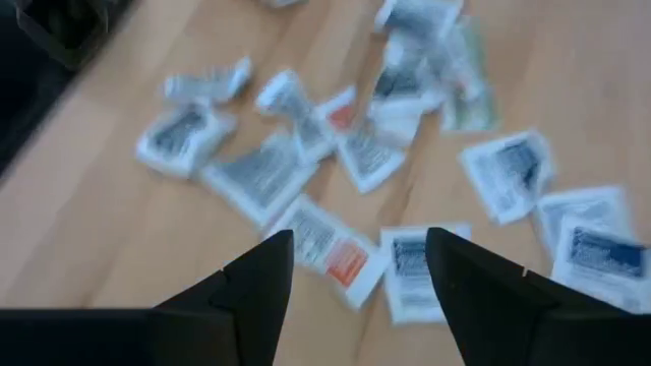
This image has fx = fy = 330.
Edge to edge, the small white packet located at 177,143 spans 0.048 m.
The small white packet located at 177,143 lies at roughly 0.194 m from the camera.
